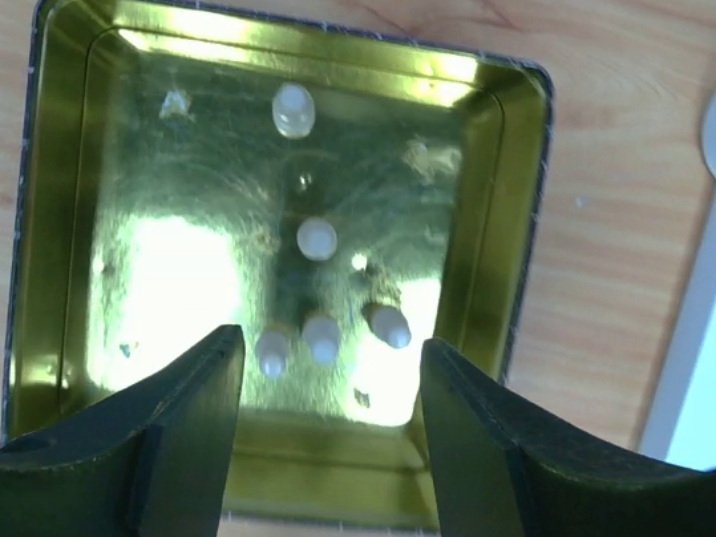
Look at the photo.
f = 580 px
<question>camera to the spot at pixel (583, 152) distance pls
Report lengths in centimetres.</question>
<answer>It's roughly 25.1 centimeters from the lens.</answer>
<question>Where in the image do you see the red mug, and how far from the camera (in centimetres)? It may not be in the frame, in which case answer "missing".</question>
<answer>missing</answer>
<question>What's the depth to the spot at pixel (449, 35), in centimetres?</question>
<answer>The depth is 23.8 centimeters.</answer>
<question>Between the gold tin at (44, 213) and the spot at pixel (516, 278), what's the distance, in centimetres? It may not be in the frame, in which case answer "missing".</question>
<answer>Roughly 16.6 centimeters.</answer>
